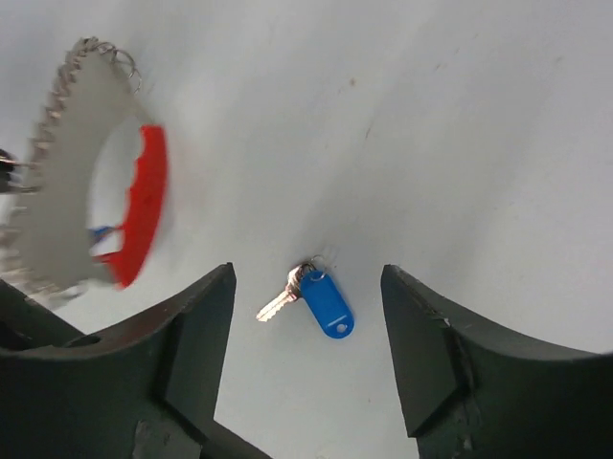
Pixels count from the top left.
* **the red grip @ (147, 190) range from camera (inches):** 10
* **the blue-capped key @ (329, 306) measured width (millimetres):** 22
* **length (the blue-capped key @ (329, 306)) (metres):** 0.05
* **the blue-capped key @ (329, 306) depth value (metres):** 0.24
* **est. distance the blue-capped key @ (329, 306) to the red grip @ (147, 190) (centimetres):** 14
